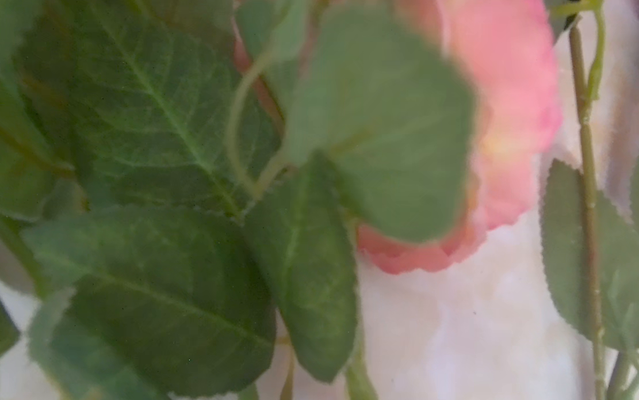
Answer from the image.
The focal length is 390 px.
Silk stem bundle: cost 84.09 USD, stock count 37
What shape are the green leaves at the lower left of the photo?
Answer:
They are broad ovals with finely toothed edges.
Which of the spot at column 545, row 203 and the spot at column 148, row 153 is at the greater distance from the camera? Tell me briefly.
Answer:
Looks like the spot at column 545, row 203.
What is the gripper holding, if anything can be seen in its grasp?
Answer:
No gripper is visible
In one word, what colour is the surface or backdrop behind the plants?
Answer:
White
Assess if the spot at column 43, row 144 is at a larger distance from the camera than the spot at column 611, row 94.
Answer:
No.
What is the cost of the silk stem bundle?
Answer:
84.09 USD
